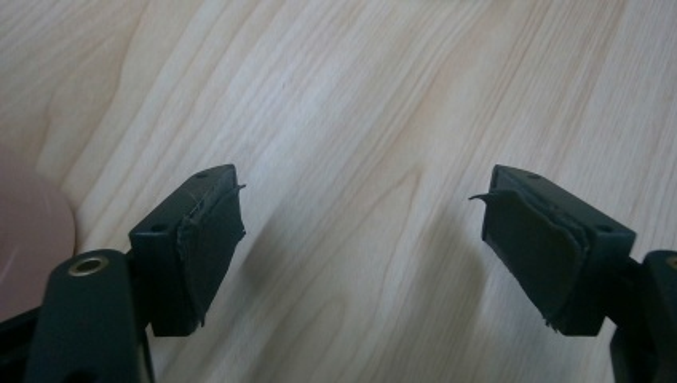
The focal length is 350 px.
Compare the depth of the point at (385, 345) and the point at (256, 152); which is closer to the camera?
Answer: That's the point at (385, 345).
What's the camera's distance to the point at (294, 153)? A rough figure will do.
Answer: Approximately 12 centimetres.
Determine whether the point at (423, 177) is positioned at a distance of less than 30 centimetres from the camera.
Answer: yes
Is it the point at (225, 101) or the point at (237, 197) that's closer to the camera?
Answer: The point at (237, 197), it seems.
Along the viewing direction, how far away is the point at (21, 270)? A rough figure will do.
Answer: Looks like 9 centimetres.
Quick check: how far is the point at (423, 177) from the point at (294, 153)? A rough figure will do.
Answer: I'd say 5 centimetres.
